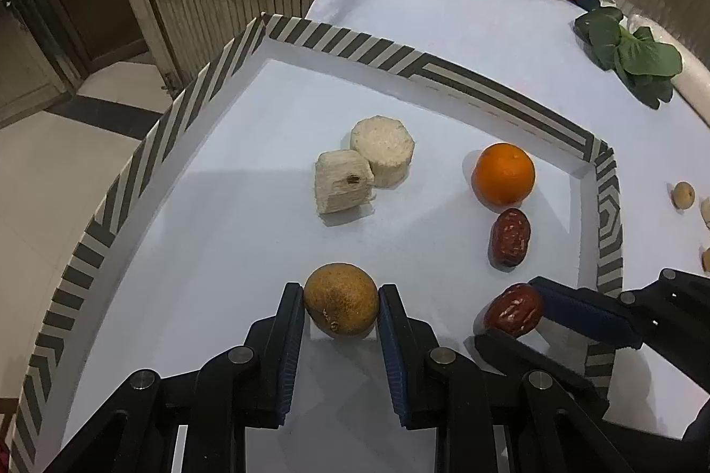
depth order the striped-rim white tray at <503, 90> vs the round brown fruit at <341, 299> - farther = striped-rim white tray
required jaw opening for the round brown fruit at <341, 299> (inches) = 1
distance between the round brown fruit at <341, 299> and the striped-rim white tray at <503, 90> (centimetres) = 14
